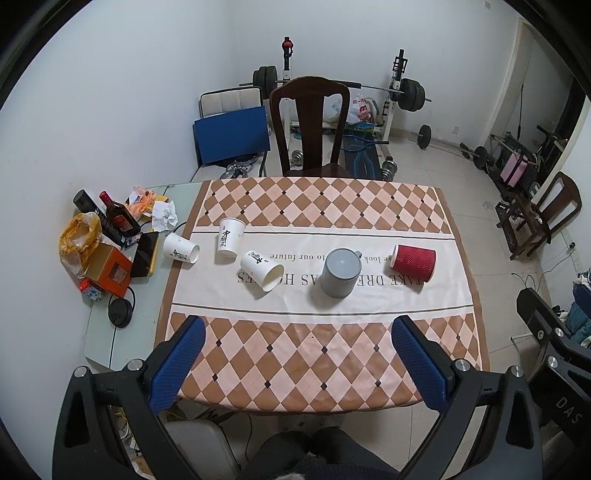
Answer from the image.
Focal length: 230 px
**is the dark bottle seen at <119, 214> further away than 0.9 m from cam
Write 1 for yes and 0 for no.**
0

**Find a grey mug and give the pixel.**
<341, 272>

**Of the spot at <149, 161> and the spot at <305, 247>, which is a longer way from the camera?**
I'd go with the spot at <149, 161>.

